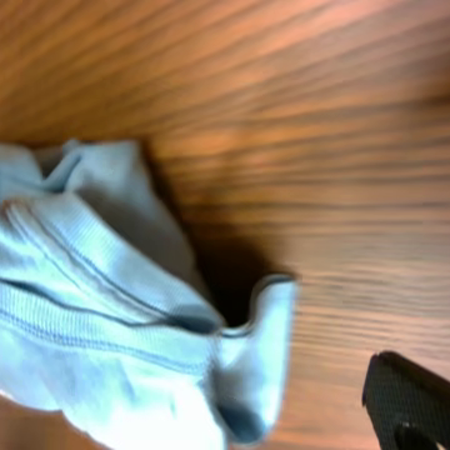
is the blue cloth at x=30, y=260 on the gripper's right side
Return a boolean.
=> False
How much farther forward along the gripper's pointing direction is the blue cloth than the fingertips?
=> 5.6 centimetres.
